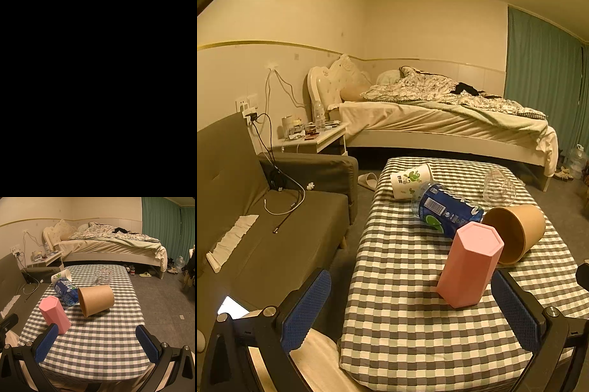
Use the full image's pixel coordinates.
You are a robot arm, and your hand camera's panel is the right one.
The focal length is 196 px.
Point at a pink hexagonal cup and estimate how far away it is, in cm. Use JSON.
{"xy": [468, 265], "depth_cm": 18.7}
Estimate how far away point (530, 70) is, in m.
1.985
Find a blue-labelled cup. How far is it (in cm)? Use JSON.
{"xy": [444, 213], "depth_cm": 29.6}
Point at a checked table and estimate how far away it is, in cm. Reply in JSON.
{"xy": [417, 314], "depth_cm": 21.5}
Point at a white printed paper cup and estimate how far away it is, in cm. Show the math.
Pixel: (409, 184)
Edges: (392, 189), (432, 177)
Apparent size = √((432 - 392)² + (189 - 177)²) = 42 px
True size ≈ 8.1 cm
Distance = focal length × true size / apparent size = 196 × 8.1 / 42 = 37.8 cm
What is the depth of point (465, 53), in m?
2.010
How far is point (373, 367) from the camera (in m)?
0.159
